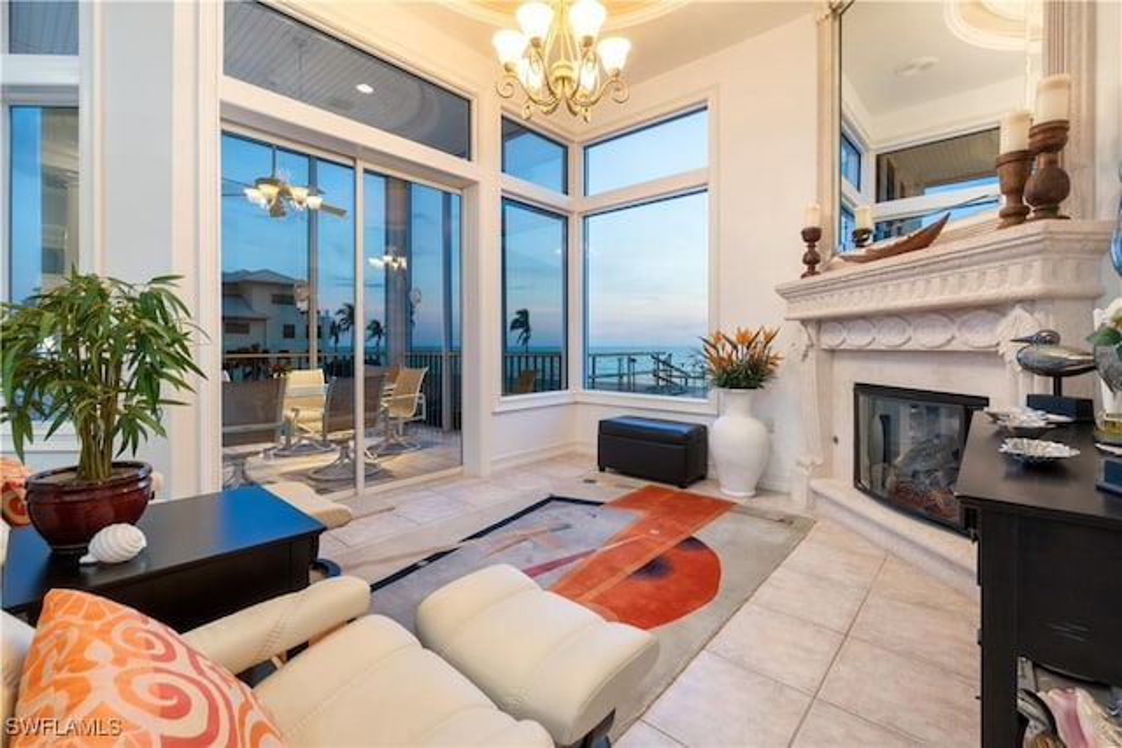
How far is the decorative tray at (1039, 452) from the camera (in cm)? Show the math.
Endpoints: (999, 446), (1078, 454)
Real size ≈ 17.8 cm
Size in pixels = √((1078 - 999)² + (454 - 446)²) = 79 px
Focal length ≈ 470 px
Depth = focal length · real size / size in pixels = 470 · 17.8 / 79 = 105.9 cm
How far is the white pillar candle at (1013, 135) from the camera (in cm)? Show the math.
Endpoints: (1015, 111), (1015, 151)
Real size ≈ 17.1 cm
Size in pixels = 151 - 111 = 40 px
Depth = focal length · real size / size in pixels = 470 · 17.1 / 40 = 200.9 cm
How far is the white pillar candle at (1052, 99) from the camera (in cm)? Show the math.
Endpoints: (1053, 75), (1053, 121)
Real size ≈ 17.7 cm
Size in pixels = 121 - 75 = 46 px
Depth = focal length · real size / size in pixels = 470 · 17.7 / 46 = 180.8 cm
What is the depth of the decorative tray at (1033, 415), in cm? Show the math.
Endpoints: (984, 412), (1072, 417)
Real size ≈ 26.3 cm
Size in pixels = √((1072 - 984)² + (417 - 412)²) = 88 px
Depth = focal length · real size / size in pixels = 470 · 26.3 / 88 = 140.5 cm
